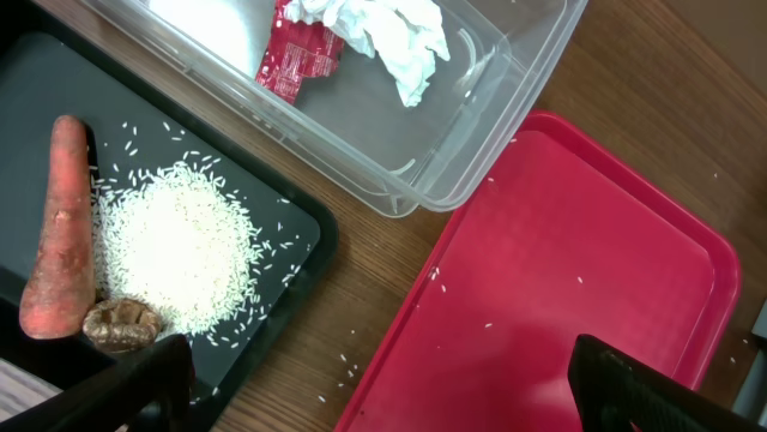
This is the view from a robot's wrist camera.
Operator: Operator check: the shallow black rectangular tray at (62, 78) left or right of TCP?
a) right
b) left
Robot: b
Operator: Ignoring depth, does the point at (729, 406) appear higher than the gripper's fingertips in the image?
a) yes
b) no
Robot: b
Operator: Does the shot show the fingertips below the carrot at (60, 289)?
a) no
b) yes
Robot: b
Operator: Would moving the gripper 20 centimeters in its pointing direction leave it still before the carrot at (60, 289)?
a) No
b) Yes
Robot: a
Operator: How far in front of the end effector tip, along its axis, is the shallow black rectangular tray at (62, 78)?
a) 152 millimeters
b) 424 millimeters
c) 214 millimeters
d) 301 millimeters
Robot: c
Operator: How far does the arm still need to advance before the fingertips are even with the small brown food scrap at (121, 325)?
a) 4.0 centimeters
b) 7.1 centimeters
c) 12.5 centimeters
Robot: c
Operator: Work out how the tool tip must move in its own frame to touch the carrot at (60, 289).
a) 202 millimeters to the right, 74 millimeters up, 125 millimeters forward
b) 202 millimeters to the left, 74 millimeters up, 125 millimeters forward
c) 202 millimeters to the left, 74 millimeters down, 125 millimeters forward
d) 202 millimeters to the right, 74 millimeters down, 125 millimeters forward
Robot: c
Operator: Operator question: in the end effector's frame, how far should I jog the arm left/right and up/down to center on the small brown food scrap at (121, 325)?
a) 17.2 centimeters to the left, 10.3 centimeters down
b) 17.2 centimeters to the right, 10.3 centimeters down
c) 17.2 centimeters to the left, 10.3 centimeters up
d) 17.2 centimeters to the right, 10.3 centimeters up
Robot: a
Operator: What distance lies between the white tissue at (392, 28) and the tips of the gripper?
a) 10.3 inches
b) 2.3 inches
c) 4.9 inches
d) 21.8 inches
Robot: a
